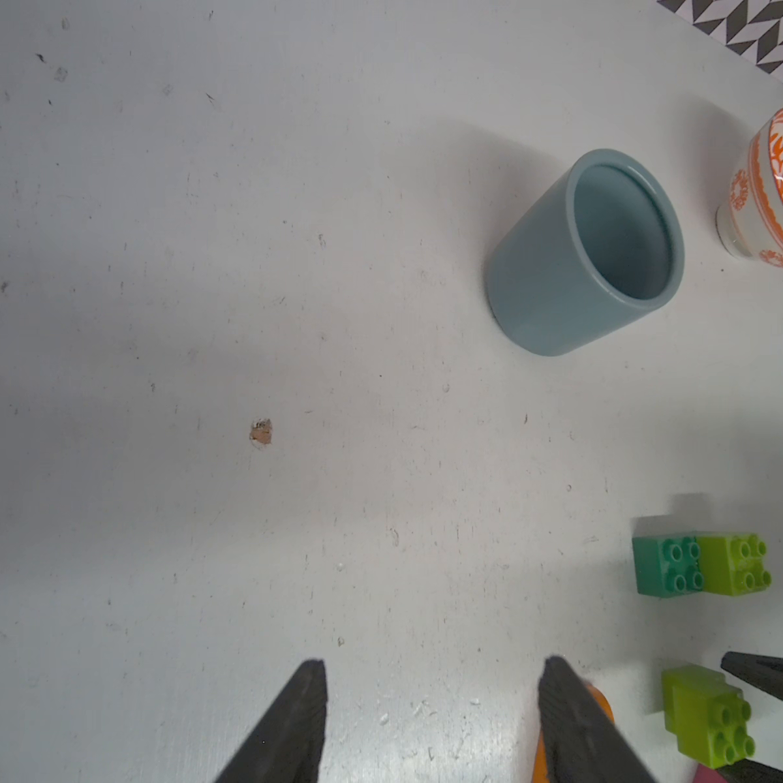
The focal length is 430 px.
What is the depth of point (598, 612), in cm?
25.7
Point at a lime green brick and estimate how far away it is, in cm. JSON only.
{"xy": [706, 708], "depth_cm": 23.5}
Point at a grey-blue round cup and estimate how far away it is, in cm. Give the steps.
Position in the image: (584, 267)
Endpoints: (532, 207), (639, 317)
Size in the image = sqrt((639 - 532)**2 + (317 - 207)**2) = 153 px
Physical size ~ 7.2 cm
Distance from the camera = focal length * physical size / size in the image = 430 * 7.2 / 153 = 20.2 cm
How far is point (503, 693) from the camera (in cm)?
22.5
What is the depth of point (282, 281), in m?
0.215
